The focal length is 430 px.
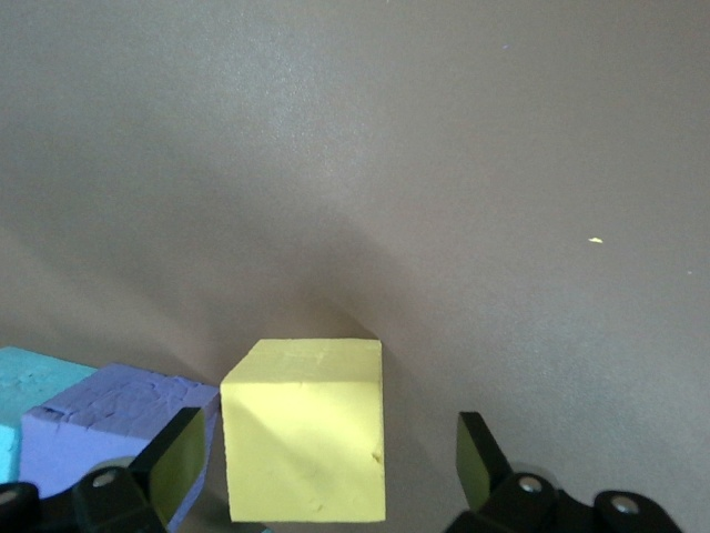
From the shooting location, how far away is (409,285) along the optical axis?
21.5 centimetres

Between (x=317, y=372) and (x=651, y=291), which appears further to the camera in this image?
(x=651, y=291)

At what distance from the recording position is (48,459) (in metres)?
0.17

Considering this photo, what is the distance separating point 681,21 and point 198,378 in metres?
0.29

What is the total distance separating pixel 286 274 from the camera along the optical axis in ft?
0.71

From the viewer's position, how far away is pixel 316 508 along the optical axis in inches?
6.63

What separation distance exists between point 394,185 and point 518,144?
0.06m

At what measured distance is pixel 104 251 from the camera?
0.724 feet

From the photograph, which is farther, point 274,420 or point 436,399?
point 436,399

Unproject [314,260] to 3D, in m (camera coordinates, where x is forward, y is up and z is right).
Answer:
(0.216, 0.005, -0.022)

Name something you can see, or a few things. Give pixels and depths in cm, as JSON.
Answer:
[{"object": "purple block", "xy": [105, 426], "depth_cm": 17.3}, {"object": "loose yellow block", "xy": [305, 439], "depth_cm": 16.4}]

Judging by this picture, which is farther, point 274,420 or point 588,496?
point 588,496

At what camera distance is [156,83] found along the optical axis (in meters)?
0.21

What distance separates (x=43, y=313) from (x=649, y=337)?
12.33 inches

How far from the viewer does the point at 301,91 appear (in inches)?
8.09

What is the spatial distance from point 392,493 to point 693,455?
0.16 metres

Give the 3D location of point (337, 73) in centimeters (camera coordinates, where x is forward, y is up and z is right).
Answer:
(20.4, 9.4, -1.0)

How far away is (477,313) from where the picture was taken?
21.5 centimetres
